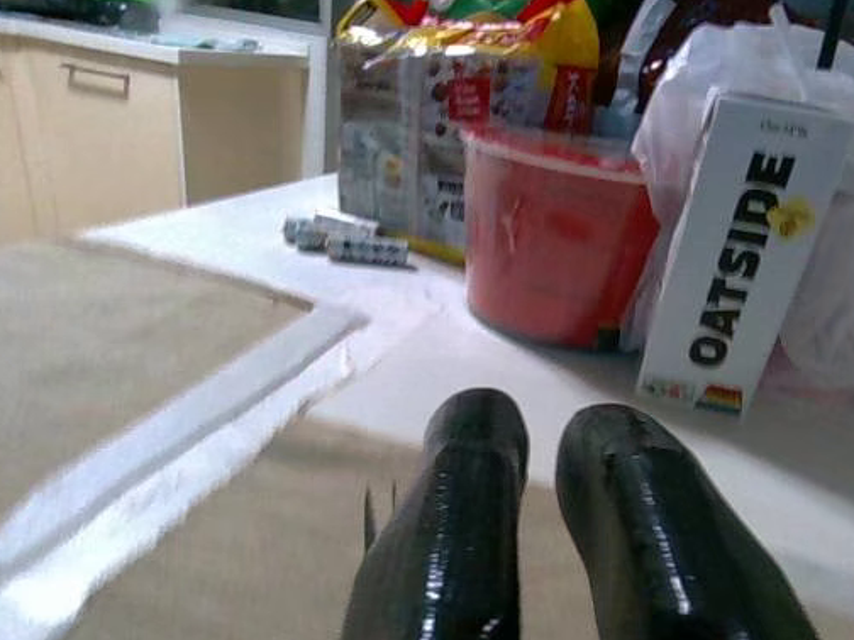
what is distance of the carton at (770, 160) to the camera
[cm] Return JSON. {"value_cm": 22.8}
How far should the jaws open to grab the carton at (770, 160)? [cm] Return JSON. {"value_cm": 4.7}
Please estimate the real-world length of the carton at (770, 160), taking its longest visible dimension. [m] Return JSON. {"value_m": 0.115}
